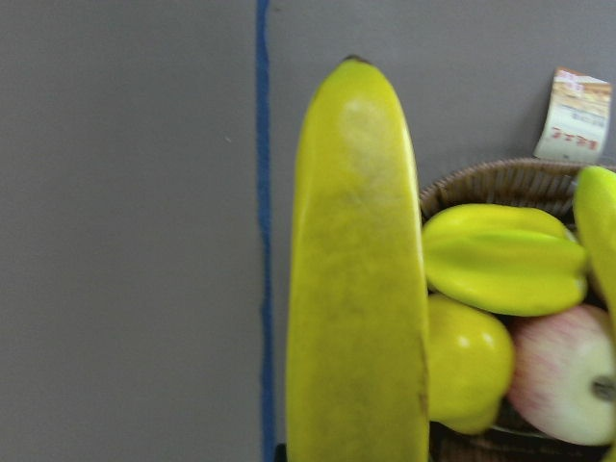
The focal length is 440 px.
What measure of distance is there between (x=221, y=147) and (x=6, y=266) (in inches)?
7.09

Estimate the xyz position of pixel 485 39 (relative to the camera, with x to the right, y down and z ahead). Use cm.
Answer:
(13.1, -14.1, 33.0)

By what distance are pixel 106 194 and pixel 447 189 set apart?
0.24 metres

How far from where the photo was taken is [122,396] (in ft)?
1.05

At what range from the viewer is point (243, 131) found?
0.33 meters

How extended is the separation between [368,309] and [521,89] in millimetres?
292

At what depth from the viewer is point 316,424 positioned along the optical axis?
0.10 m

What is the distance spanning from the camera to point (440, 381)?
0.807 feet

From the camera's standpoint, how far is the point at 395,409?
0.10m

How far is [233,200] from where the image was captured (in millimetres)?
326

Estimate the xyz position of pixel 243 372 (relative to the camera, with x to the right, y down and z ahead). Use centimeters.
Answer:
(-4.8, 10.4, 32.2)

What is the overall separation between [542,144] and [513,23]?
95 millimetres

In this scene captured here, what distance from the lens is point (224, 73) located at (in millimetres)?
329

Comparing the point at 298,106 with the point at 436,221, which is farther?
the point at 298,106

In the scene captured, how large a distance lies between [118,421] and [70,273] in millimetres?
112

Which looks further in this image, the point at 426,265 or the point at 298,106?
the point at 298,106

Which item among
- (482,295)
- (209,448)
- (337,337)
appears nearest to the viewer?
(337,337)

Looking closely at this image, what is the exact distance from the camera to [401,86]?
32.8 centimetres

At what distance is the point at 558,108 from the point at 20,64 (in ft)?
1.30

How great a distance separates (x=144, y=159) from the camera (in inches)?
12.88

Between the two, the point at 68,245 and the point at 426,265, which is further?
the point at 68,245

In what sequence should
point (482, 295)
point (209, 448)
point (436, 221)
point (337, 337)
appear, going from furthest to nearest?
1. point (209, 448)
2. point (436, 221)
3. point (482, 295)
4. point (337, 337)

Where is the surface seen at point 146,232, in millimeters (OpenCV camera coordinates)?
(-119, 2, 325)
